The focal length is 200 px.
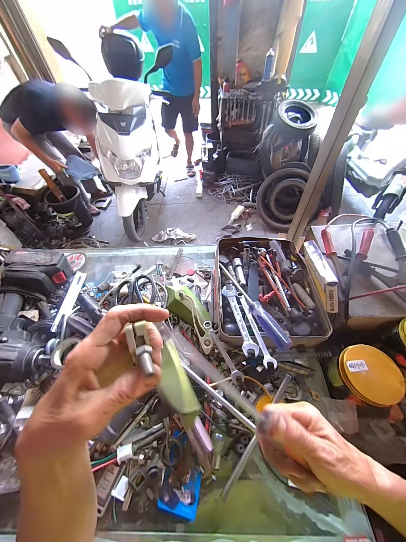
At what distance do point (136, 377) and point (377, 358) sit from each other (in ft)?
1.227

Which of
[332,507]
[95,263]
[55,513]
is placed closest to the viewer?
[55,513]

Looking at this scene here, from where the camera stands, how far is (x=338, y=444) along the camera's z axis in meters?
0.199

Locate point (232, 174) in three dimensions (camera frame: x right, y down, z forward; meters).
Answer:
(0.372, -1.231, 2.529)

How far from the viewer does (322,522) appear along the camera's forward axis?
0.266m

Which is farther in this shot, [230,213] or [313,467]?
[230,213]

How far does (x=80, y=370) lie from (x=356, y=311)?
0.416 metres

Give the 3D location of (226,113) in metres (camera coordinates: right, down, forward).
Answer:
(0.254, -1.693, 2.128)

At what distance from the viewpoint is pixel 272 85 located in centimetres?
191.2

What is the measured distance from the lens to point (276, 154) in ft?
6.666

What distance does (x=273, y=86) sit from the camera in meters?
1.914

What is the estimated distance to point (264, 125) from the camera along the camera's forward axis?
2.138 metres

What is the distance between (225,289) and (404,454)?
1.531 ft

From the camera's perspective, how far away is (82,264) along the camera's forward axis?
0.538 m

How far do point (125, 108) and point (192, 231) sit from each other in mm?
1081

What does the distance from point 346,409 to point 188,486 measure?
0.267 meters

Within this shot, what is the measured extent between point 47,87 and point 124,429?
2.304 metres

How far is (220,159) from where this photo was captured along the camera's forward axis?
98.65 inches

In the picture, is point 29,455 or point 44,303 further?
point 44,303

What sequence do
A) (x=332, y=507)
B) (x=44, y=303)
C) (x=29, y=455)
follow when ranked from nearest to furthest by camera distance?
(x=29, y=455)
(x=332, y=507)
(x=44, y=303)

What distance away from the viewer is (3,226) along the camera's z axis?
160.2cm

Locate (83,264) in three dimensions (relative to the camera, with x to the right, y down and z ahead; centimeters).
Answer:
(-32.4, -1.9, 53.8)

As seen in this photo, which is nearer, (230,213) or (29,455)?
(29,455)
